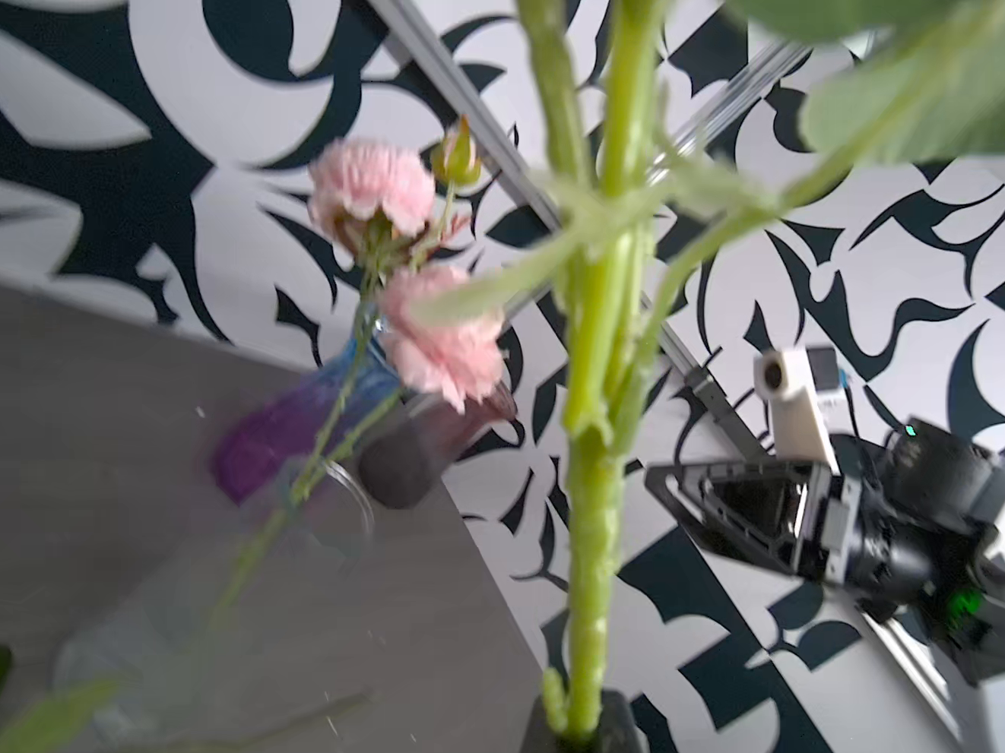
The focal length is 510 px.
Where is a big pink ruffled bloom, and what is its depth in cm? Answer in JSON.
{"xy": [370, 177], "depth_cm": 28.8}
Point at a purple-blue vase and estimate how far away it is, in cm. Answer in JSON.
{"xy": [274, 433], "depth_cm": 50.1}
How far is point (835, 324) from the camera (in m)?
0.78
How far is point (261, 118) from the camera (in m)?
0.51
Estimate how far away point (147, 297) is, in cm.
56.9
